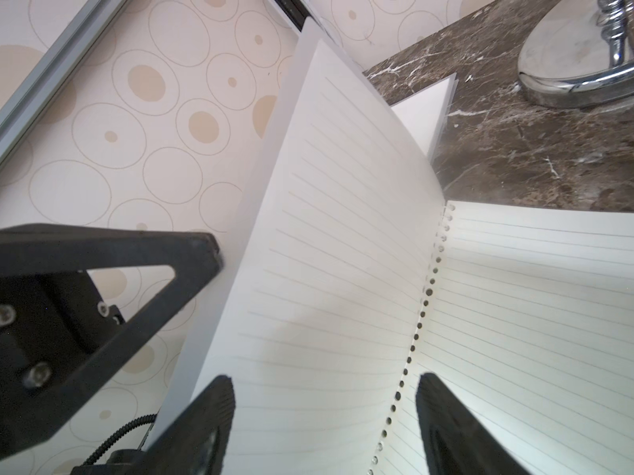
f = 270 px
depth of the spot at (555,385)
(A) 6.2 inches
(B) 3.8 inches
A
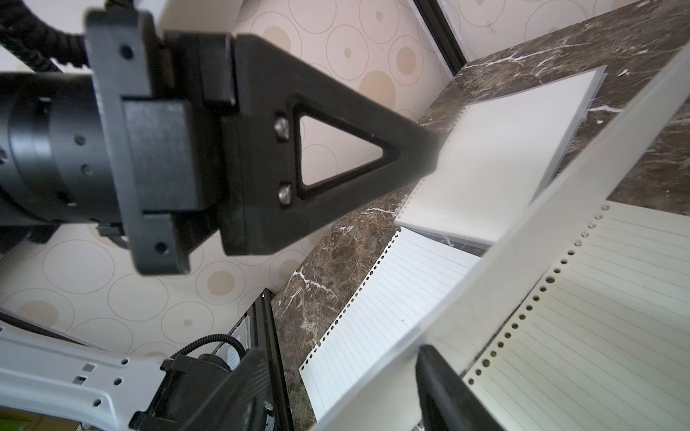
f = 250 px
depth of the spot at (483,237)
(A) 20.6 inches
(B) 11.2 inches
B
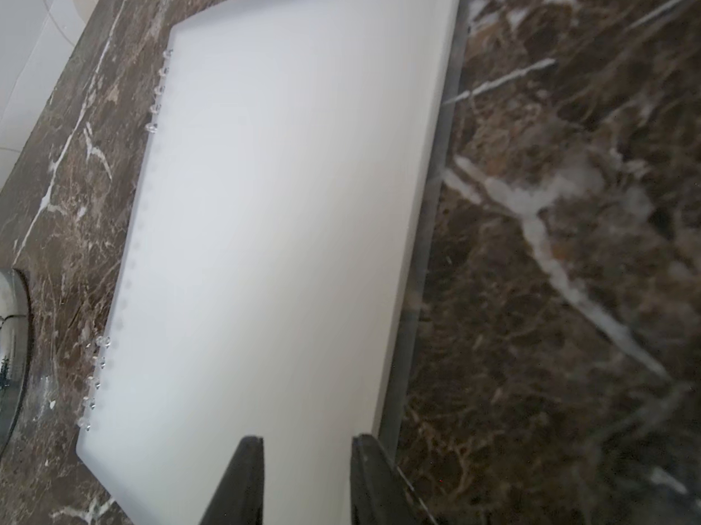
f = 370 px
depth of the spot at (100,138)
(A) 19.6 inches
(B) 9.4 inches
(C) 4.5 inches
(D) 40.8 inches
B
